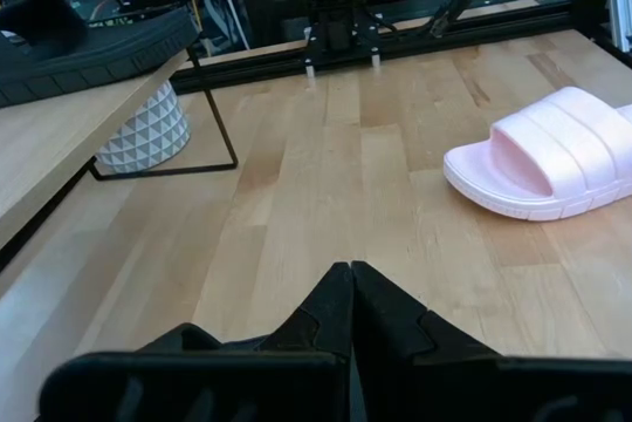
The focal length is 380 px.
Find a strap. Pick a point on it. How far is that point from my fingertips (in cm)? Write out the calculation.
Where the fingertips would meet: at (351, 281), depth ~ 11.0 cm
Strap: at (516, 128), depth ~ 31.8 cm
Forward = object depth - fingertip depth = 31.8 - 11.0 = 20.8 cm
Right of the fingertips ~ 15.9 cm
Down from the fingertips ~ -9.2 cm
Straight-line distance = sqrt(forward**2 + right**2 + down**2) = sqrt(20.8**2 + 15.9**2 + (-9.2)**2) = 27.8 cm
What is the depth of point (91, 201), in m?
0.466
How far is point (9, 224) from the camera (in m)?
0.190
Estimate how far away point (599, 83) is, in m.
0.441
